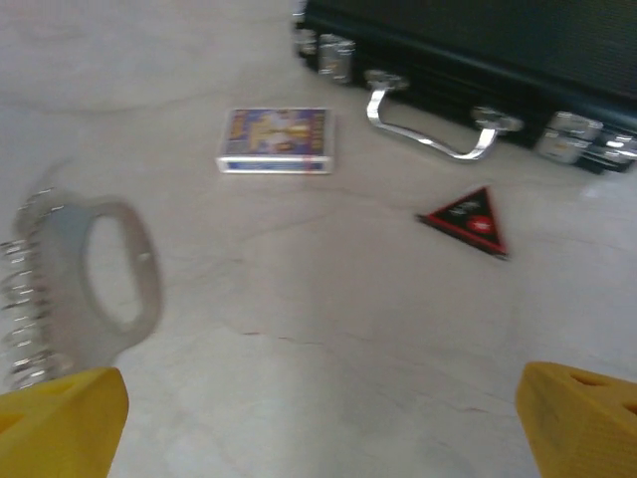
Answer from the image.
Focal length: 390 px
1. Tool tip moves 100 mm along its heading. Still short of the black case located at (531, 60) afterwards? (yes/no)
yes
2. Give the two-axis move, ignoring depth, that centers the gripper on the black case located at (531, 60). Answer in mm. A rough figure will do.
154 mm right; 66 mm up
